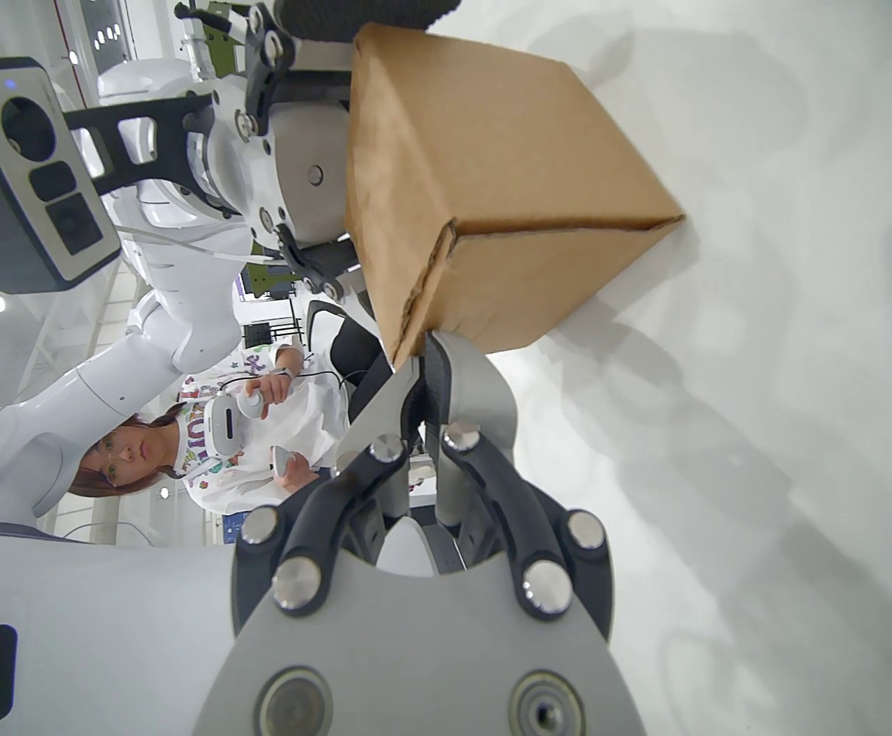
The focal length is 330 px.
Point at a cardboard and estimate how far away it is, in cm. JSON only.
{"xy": [497, 195], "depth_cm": 7.9}
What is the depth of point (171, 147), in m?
0.155
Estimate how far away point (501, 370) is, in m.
0.211
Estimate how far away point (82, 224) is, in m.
0.109
